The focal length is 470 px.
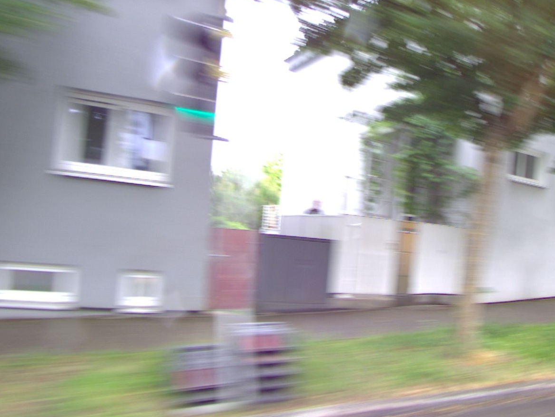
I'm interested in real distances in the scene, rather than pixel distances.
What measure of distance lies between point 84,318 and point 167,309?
119 centimetres

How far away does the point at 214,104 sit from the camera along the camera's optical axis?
3.99 metres

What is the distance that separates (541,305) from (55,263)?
354 inches

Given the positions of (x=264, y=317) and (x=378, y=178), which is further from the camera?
(x=378, y=178)

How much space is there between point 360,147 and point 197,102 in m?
8.55

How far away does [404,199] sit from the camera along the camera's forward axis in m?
10.1

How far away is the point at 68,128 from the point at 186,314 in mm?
3247

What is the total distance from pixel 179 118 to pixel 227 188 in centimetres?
1195

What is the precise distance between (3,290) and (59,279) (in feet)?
2.46

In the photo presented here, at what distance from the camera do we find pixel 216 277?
25.4ft

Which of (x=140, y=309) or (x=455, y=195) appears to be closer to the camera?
(x=140, y=309)

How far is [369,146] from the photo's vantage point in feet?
38.3

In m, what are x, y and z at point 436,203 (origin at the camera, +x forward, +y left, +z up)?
(10.16, -3.50, 0.10)

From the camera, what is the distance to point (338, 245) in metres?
8.40

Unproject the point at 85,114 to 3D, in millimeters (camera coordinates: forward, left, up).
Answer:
(11744, 4580, 2151)

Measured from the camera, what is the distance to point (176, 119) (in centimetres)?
744

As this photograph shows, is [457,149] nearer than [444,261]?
No

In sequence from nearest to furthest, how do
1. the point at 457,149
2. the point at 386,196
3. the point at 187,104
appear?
the point at 187,104, the point at 457,149, the point at 386,196

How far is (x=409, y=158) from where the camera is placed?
33.5 ft

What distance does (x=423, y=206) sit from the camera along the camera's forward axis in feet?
33.0

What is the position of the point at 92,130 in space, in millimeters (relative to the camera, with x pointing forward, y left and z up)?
(11747, 4426, 1795)

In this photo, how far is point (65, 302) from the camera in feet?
23.0

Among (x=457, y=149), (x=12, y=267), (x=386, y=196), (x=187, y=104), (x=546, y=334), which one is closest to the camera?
(x=187, y=104)
